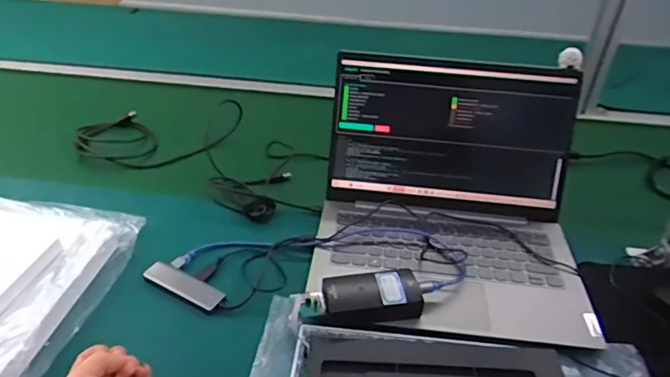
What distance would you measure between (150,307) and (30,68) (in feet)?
2.742

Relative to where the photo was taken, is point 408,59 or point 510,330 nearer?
point 510,330

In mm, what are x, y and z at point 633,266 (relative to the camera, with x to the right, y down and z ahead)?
(359, 94, 636)

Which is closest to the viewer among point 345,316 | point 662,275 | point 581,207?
point 345,316

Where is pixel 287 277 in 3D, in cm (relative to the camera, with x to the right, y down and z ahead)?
(-5.6, 10.5, 62.6)

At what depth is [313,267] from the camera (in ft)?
2.080

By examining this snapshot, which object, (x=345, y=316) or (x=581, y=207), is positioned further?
(x=581, y=207)

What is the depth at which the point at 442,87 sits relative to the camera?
671 mm

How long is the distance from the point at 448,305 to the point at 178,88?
30.37 inches

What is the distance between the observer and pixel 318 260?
2.117 feet

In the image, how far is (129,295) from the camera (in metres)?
0.611

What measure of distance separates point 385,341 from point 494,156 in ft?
0.978

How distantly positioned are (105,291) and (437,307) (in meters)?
0.380

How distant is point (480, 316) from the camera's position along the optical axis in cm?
57.0

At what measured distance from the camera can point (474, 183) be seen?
70.9 cm

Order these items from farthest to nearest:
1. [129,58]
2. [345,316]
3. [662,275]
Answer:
[129,58] → [662,275] → [345,316]

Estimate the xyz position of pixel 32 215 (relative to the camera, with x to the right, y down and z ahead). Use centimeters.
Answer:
(-37.3, 3.3, 65.2)

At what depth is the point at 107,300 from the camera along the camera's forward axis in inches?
23.72

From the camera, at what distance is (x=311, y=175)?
2.721 ft

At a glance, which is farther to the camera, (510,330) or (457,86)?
(457,86)

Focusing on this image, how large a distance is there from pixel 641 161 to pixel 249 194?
2.000 ft

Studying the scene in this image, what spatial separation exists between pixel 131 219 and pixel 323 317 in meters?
0.298

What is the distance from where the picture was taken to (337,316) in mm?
555
